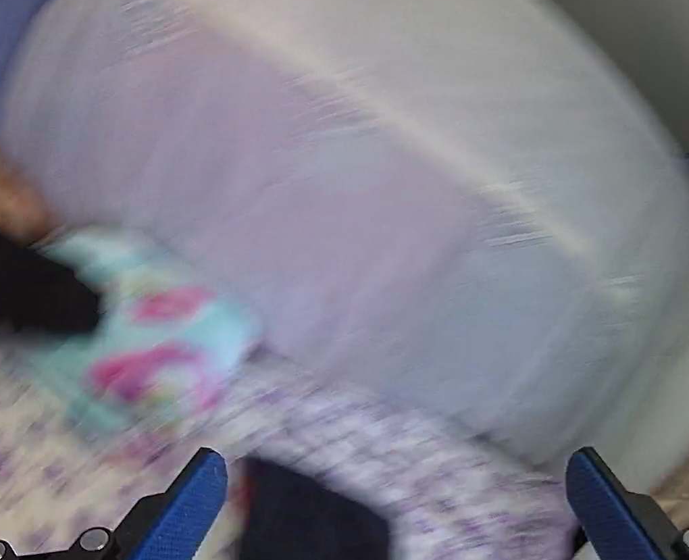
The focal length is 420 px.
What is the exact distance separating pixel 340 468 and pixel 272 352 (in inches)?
11.81

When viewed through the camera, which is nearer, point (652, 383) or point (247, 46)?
point (247, 46)

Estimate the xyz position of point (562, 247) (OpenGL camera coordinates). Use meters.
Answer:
(0.481, 0.085, -0.841)

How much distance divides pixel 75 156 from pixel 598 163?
121.1 centimetres

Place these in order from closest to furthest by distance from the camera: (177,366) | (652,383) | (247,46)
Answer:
(177,366) → (247,46) → (652,383)

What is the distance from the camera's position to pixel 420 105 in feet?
2.613

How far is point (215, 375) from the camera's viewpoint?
622 millimetres

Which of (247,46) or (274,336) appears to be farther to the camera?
(274,336)

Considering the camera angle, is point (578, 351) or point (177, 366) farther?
point (578, 351)

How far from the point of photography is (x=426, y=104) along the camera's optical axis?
0.796m

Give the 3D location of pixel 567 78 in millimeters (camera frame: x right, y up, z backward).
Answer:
(487, 487, -782)

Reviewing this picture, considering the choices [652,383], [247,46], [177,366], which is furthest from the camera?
[652,383]

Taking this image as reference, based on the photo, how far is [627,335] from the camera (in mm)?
860

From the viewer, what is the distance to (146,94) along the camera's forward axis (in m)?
0.763

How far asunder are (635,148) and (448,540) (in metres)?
1.025

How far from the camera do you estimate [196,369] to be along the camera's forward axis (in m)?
0.586

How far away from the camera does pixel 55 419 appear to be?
43.7cm

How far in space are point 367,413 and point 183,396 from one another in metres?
0.435

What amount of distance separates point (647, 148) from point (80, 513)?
4.280 ft

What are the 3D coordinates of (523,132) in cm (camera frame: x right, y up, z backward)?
(37.5, 33.5, -81.0)

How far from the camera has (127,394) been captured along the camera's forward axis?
1.608 ft

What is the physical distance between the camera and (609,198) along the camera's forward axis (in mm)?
832

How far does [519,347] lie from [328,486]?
545 mm
